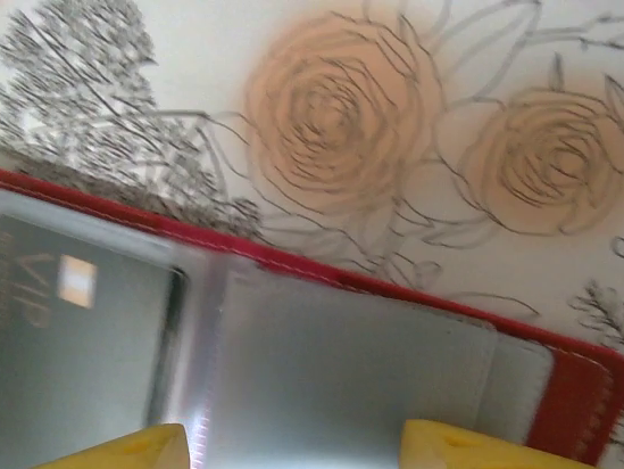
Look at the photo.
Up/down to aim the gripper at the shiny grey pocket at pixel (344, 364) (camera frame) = up
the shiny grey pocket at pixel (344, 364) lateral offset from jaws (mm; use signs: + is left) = -10
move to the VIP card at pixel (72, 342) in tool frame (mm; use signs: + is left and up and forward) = [55, 10, 23]
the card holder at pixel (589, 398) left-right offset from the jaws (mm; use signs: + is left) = -57
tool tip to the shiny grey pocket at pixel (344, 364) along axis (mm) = 7
